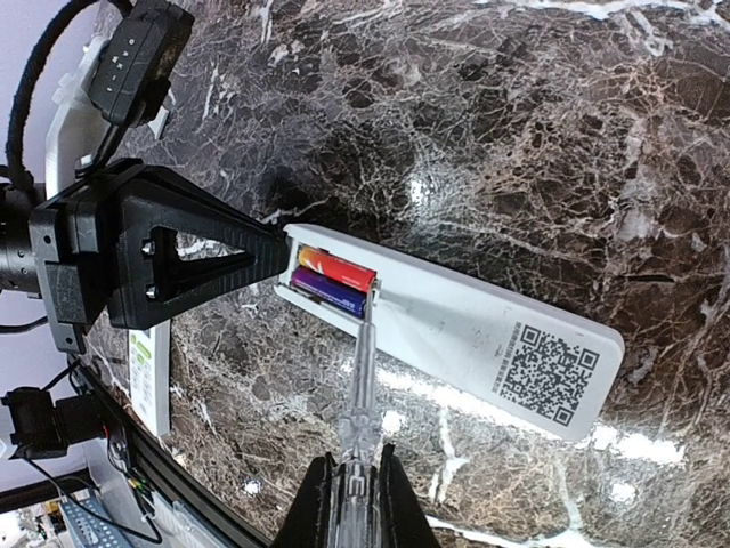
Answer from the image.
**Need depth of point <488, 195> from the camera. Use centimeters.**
14.1 cm

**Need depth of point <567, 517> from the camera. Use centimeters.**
12.5 cm

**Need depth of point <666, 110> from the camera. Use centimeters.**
9.8 cm

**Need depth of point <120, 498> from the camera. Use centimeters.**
46.7 cm

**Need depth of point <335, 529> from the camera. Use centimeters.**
6.2 cm

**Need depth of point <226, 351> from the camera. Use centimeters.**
24.5 cm

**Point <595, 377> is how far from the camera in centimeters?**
10.3 cm

